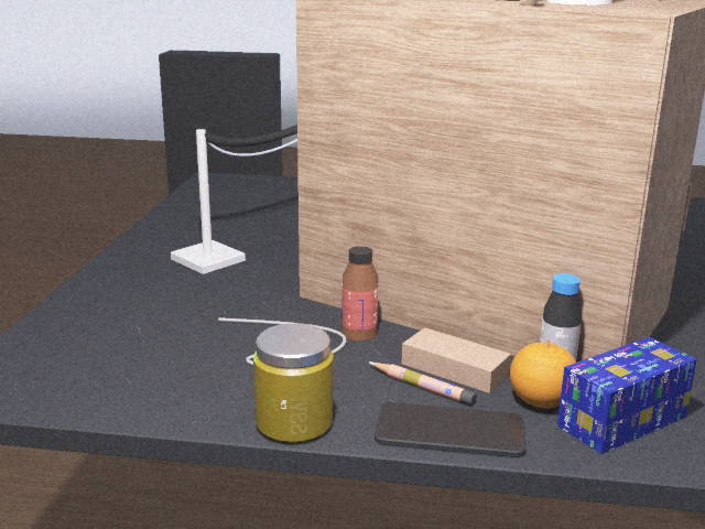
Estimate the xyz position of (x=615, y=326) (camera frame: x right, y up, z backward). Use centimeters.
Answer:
(30.1, -7.1, -93.7)

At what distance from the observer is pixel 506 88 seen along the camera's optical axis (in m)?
0.919

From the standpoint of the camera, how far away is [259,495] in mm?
2111

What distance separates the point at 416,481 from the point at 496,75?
1.480ft

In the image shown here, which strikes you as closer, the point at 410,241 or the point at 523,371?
the point at 523,371

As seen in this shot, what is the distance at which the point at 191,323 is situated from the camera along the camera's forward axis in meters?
1.096

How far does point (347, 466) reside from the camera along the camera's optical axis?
0.828 m

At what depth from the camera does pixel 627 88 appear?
0.849 m

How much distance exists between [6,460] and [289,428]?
1707mm

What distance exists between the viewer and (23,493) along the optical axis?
2.108 m

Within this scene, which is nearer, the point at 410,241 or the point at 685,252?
the point at 410,241

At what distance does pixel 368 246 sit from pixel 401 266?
2.11 inches

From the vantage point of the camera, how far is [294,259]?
1.318 m

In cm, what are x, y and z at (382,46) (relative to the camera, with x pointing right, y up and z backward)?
(3.6, 26.2, -98.5)

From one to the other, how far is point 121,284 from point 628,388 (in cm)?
74.0

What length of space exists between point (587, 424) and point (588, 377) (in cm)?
5.0

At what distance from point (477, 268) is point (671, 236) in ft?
0.872

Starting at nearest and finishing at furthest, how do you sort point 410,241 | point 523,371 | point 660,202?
point 523,371
point 660,202
point 410,241

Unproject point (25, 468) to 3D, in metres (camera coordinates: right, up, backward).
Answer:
(-0.879, -0.550, -2.204)

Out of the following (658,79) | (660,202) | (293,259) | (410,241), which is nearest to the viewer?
(658,79)

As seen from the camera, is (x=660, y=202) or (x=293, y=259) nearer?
(x=660, y=202)

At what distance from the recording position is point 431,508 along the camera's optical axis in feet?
6.793

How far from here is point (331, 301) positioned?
3.782 feet
